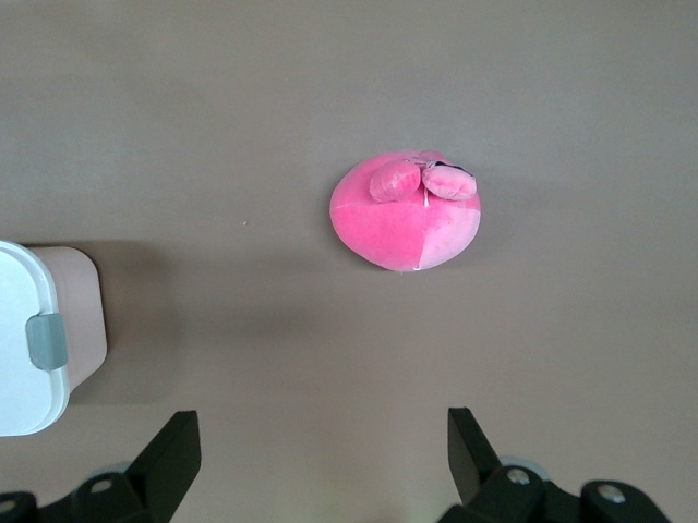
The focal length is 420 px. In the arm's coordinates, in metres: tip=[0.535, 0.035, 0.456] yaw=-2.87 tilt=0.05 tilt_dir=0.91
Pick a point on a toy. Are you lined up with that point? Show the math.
Toy: at (406, 206)
Spot straight below the gripper: (353, 259)
Error right in the image ≈ 0.061 m
Error up in the image ≈ 0.077 m
Image right, in the arm's axes = (cos(yaw), sin(yaw)) = (cos(-2.87), sin(-2.87)) = (-0.963, -0.268)
Image up, in the arm's axes = (-sin(yaw), cos(yaw)) = (0.268, -0.963)
Move = error right × image right + error up × image up = 0.061 × (-0.963, -0.268) + 0.077 × (0.268, -0.963) = (-0.038, -0.090) m
New position = tip + move = (0.535, 0.035) + (-0.038, -0.090) = (0.497, -0.055) m
Length of the move = √((-0.038)² + (-0.090)²) = 0.098 m
Lined up (within 0.02 m)? 0.098 ≥ 0.02, so no
